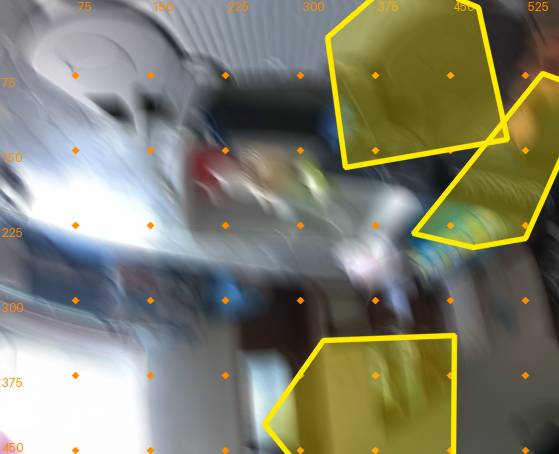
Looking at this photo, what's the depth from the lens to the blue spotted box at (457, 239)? Looks like 43 cm.
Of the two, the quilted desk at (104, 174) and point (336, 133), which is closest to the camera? Point (336, 133) is in front.
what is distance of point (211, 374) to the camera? Close to 169 cm.
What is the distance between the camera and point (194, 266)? Close to 141 cm.
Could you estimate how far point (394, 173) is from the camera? About 10 cm from the camera.
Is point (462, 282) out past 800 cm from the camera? nope
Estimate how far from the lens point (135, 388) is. The depth is 179 cm.
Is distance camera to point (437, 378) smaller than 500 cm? yep
